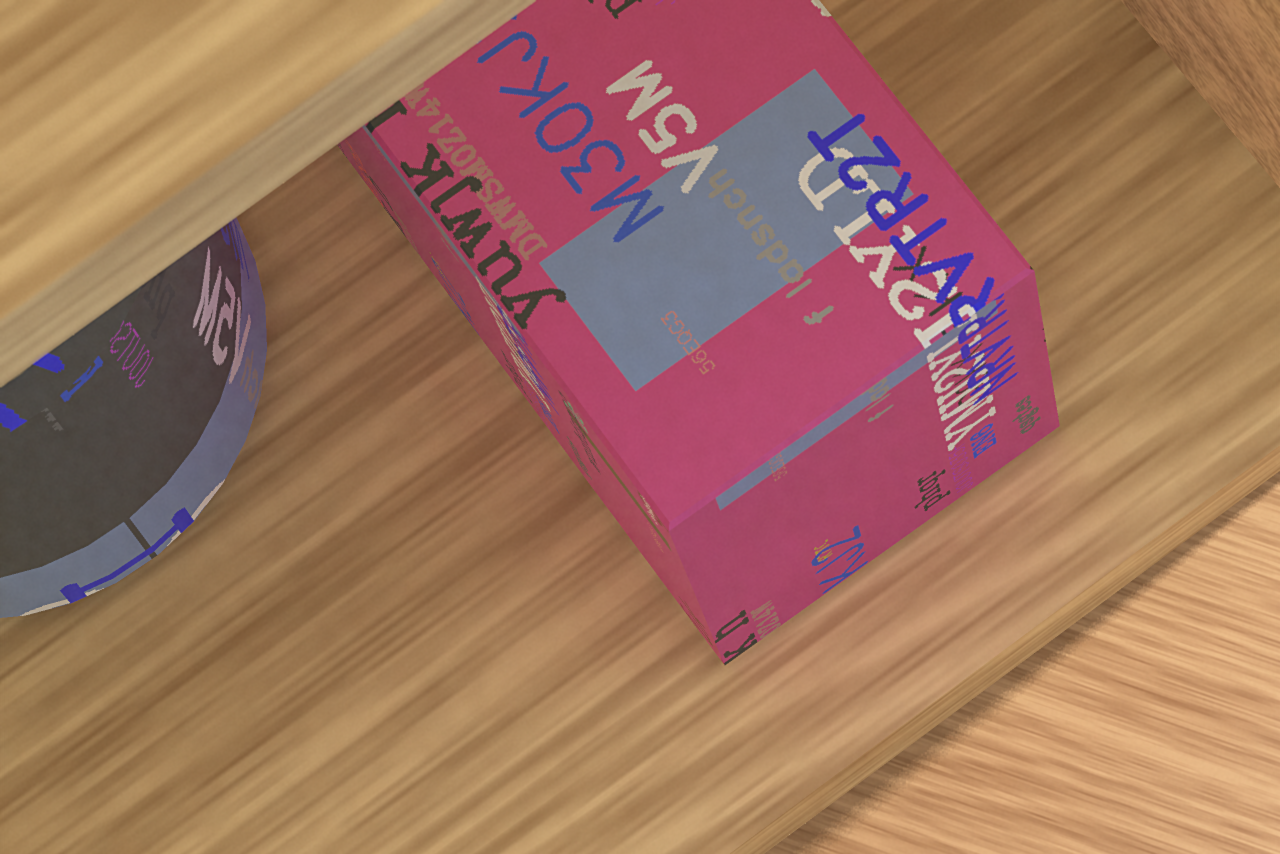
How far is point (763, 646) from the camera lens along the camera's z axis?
2.631ft

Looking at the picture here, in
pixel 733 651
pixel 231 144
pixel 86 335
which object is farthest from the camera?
pixel 733 651

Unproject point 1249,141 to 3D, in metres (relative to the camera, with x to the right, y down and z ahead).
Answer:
(0.095, -0.045, 0.812)

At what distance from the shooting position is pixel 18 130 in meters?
0.493

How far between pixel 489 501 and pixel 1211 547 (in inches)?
4.45

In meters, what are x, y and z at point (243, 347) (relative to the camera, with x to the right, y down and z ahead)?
(-0.061, -0.012, 0.805)

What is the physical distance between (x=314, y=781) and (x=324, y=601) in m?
0.029

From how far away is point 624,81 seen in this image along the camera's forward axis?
75.5cm

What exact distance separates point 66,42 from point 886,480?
298 millimetres

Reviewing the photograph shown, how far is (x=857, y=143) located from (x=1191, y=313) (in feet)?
0.282

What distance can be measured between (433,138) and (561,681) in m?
0.096

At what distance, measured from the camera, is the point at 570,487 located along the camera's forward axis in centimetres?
81.4

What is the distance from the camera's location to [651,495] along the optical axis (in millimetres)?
735

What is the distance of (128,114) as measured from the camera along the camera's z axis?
49.3 centimetres

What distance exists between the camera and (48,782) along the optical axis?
810 millimetres

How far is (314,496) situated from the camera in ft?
2.687

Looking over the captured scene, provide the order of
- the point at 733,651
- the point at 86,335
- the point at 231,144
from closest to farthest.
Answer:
the point at 231,144 → the point at 86,335 → the point at 733,651

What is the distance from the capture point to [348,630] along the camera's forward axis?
31.94 inches

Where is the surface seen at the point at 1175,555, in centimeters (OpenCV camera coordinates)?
(8.4, 2.0, 81.1)

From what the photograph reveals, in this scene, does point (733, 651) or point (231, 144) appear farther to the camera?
point (733, 651)

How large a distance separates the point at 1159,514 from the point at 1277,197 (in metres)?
0.055

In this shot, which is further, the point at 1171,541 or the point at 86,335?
the point at 1171,541
